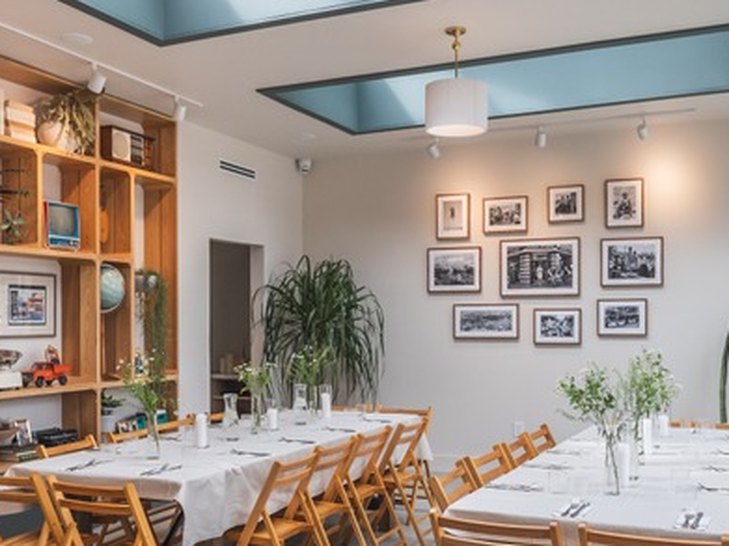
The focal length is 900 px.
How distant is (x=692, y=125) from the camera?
7.46m

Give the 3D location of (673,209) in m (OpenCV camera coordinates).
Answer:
(2.59, -0.53, 7.50)

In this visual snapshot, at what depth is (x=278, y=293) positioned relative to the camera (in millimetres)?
8364

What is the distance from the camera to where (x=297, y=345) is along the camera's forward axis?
8.24 metres

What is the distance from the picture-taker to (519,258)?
8029mm

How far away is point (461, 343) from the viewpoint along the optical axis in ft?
27.0

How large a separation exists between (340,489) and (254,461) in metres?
0.74

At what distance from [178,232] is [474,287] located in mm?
2762

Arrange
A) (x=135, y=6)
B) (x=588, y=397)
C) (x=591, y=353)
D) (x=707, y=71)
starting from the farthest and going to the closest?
(x=591, y=353)
(x=707, y=71)
(x=135, y=6)
(x=588, y=397)

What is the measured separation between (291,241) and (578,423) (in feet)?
10.6

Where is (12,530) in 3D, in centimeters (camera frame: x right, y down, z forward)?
(-221, 162, 559)

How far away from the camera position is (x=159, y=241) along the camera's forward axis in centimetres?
705

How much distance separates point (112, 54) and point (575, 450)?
3.57 metres

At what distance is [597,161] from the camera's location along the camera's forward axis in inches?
306

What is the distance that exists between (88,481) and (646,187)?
5.40 metres

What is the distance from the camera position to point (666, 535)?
2.88 metres

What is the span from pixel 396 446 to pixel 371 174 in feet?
12.2

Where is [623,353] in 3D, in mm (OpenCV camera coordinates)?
(2226, 691, 7637)

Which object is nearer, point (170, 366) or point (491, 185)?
point (170, 366)

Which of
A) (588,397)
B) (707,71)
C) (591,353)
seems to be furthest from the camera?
(591,353)

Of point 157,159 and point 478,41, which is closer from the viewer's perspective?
point 478,41

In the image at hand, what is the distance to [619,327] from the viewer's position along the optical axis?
763cm

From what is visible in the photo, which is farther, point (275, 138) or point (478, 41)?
point (275, 138)
